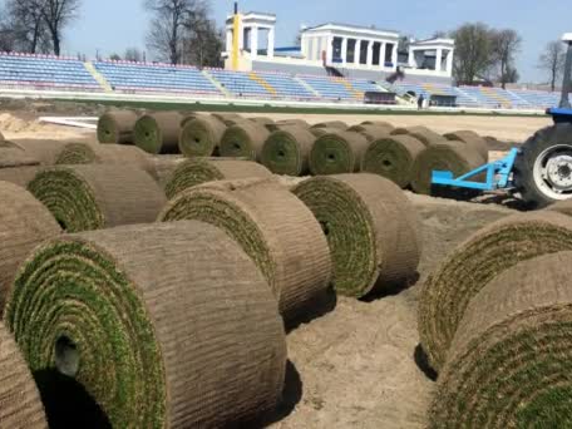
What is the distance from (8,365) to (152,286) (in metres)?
0.89

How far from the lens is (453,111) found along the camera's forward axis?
53770mm

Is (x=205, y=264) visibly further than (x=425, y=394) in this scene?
No

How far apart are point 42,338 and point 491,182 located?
8.53 metres

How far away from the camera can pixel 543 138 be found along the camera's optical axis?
30.8 feet

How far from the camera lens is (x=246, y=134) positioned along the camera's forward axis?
14040 mm

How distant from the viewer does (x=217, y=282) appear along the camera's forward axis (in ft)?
11.5

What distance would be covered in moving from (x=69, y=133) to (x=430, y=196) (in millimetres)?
12945

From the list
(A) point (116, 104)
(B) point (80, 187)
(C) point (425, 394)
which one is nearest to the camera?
(C) point (425, 394)

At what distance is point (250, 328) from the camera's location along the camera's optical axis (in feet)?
11.5

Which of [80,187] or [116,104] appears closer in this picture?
[80,187]

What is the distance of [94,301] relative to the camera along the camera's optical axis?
11.1 ft

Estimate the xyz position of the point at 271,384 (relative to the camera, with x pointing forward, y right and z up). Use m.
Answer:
(3.62, -0.08, -0.99)

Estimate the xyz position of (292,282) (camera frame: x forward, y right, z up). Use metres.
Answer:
(5.03, 0.06, -0.55)

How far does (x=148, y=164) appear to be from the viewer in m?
8.65

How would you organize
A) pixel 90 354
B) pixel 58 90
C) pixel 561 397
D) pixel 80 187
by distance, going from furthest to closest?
pixel 58 90, pixel 80 187, pixel 90 354, pixel 561 397

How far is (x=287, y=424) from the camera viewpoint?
12.7ft

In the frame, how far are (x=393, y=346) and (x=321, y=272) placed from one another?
0.86m

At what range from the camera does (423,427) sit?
3873mm

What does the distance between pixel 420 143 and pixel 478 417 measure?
32.3 feet

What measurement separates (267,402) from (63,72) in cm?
4842

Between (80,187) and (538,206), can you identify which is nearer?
(80,187)

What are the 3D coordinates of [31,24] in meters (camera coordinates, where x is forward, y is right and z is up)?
(70.54, -28.69, 21.47)
